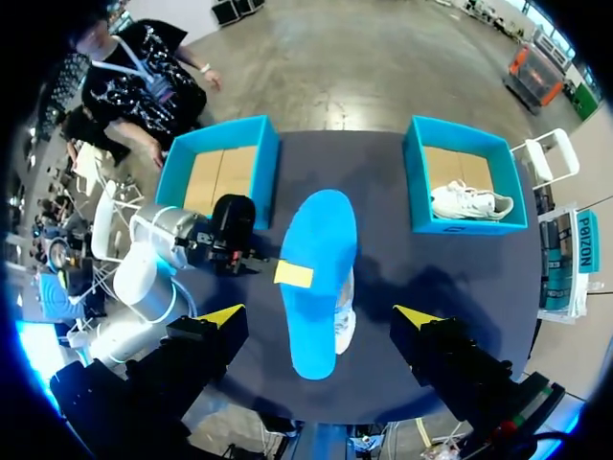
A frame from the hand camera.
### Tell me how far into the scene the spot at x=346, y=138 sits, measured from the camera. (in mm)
Its depth is about 593mm.

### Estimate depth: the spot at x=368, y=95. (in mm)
The depth is 1516mm.

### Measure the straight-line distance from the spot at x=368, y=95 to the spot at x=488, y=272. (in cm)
The distance is about 177.0cm.

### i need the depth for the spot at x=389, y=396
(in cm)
I'd say 45.0cm.

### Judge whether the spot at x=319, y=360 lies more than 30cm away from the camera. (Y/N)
N.

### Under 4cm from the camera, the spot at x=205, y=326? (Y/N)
N.

